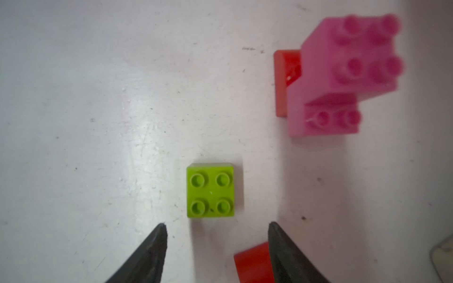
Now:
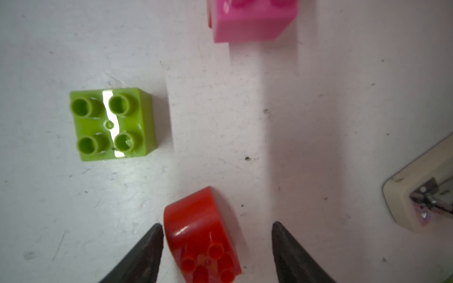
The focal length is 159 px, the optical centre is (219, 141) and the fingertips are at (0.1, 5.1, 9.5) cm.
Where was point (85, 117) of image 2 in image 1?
[199, 188]
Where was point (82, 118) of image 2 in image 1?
[197, 188]
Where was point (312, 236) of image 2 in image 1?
out of view
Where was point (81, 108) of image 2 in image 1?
[195, 180]
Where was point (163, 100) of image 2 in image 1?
[238, 167]
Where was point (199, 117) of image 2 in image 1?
[265, 182]
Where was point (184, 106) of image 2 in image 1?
[254, 173]
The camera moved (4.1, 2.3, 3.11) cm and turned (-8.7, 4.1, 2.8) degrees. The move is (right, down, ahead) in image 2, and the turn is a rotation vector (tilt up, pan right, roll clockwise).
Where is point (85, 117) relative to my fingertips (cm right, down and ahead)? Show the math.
In image 1: (199, 188)
Lens distortion: small
With the camera's turn undone = (199, 188) rotated by (8.7, -4.1, -2.8) degrees = (190, 164)
Parallax in x = 190 - 85 = 105 px
Pixels from centre = 190 - 219 = -29 px
Depth = (focal length * move right - pixels from centre * move ahead) / parallax = (159 * 4.1 - (-29) * 3.11) / 105 = (651.9 - (-90.19)) / 105 = 742.09 / 105 = 7.1 cm
Right of the camera = (x - centre x) * depth / focal length = (85 - 219) * 7.1 / 159 = -6.0 cm
Down from the camera = (y - centre y) * depth / focal length = (117 - 141) * 7.1 / 159 = -1.1 cm
From the fingertips = (right, down, depth) - fingertips = (-6.0, -1.1, 7.1) - (0.1, 5.1, 9.5) = (-6.1, -6.2, -2.4) cm
Between the fingers? no
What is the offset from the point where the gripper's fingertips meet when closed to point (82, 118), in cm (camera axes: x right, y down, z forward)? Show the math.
In image 1: (197, 188)
Lens distortion: small
With the camera's turn undone = (197, 188) rotated by (8.7, -4.1, -2.8) degrees = (188, 164)
Parallax in x = 188 - 82 = 106 px
Pixels from centre = 188 - 219 = -31 px
Depth = (focal length * move right - pixels from centre * move ahead) / parallax = (159 * 4.1 - (-31) * 3.11) / 106 = (651.9 - (-96.41)) / 106 = 748.31 / 106 = 7.1 cm
Right of the camera = (x - centre x) * depth / focal length = (82 - 219) * 7.1 / 159 = -6.1 cm
Down from the camera = (y - centre y) * depth / focal length = (118 - 141) * 7.1 / 159 = -1.0 cm
From the fingertips = (right, down, depth) - fingertips = (-6.1, -1.0, 7.1) - (0.1, 5.1, 9.5) = (-6.2, -6.1, -2.4) cm
Between the fingers? no
